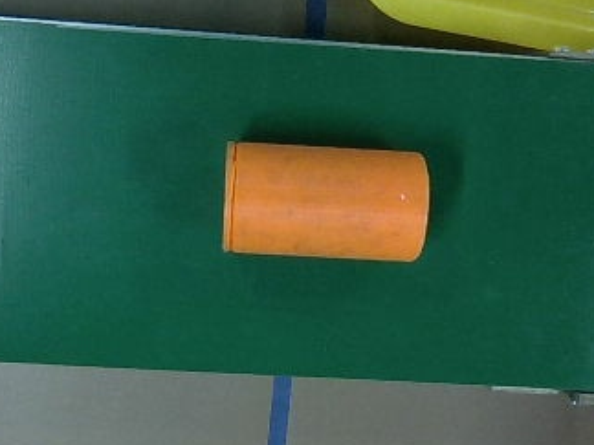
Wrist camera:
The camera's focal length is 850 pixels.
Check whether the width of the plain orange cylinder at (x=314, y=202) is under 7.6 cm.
yes
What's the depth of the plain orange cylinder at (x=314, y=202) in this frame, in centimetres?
33.2 cm
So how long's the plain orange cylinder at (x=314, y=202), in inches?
3.1 in
